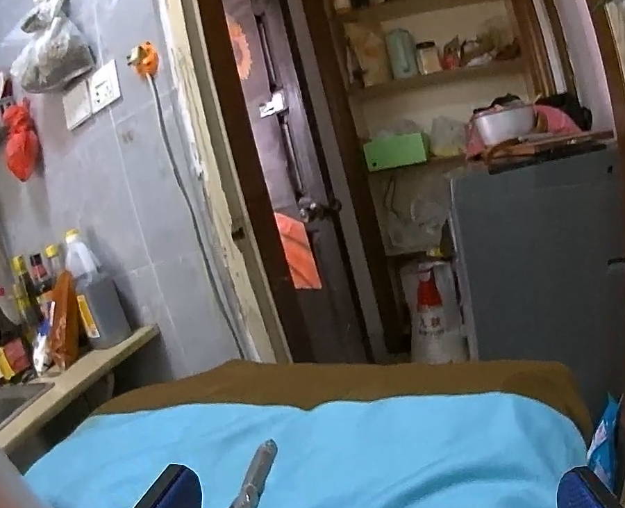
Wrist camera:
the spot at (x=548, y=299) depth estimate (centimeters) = 90.8
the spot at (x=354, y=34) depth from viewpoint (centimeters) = 178.0
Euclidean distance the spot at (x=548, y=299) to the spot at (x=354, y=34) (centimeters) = 147.3
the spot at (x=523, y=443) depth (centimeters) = 21.6
